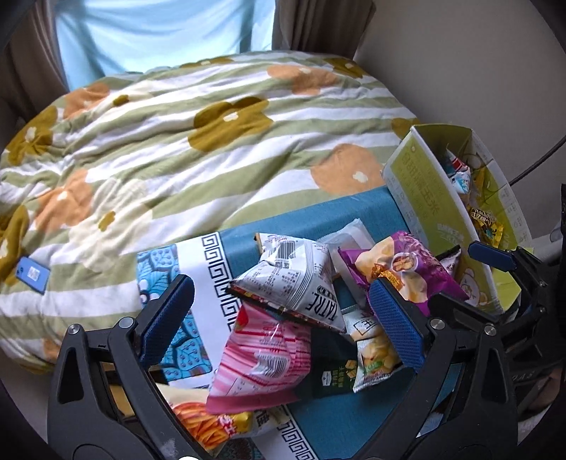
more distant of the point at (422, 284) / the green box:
the green box
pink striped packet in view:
YES
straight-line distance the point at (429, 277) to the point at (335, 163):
48.3 centimeters
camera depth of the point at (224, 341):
22.0 centimeters
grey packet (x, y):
(301, 280)
